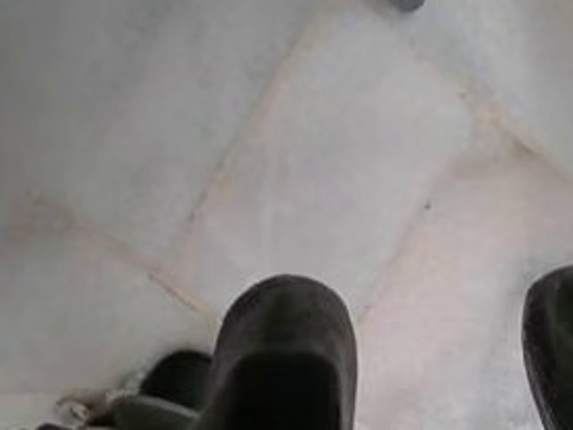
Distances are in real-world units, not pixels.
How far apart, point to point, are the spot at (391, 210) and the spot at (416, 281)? 0.056 metres
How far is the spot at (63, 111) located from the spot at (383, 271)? 0.266 metres
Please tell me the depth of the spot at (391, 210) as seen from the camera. 0.632 metres
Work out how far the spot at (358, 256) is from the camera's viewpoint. 0.631 metres
